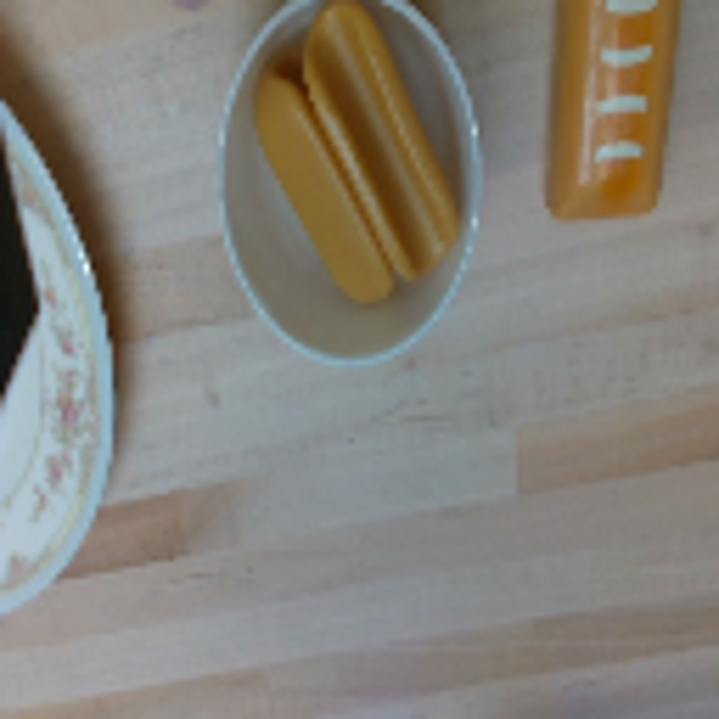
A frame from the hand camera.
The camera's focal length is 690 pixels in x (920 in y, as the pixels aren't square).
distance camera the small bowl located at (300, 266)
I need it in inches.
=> 11.5
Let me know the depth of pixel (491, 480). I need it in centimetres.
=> 33.4
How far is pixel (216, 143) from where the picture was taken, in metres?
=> 0.285
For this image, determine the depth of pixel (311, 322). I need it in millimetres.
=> 283
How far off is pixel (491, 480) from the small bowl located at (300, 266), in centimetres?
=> 12.2
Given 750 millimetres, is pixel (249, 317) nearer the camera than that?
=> Yep
